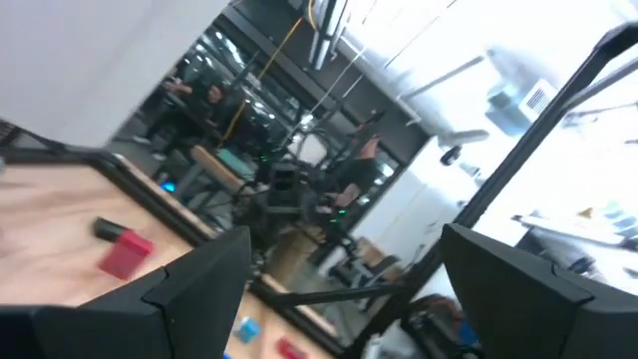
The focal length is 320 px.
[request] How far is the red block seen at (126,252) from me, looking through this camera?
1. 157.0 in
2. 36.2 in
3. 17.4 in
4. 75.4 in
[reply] 3
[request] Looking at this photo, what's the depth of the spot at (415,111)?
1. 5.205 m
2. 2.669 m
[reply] 1
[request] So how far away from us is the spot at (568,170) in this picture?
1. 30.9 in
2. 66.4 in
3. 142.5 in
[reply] 3
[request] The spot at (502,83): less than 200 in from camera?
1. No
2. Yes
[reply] 2
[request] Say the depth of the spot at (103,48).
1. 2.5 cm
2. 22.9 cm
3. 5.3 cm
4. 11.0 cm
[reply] 2
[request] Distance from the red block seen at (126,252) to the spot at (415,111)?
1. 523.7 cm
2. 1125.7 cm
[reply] 1
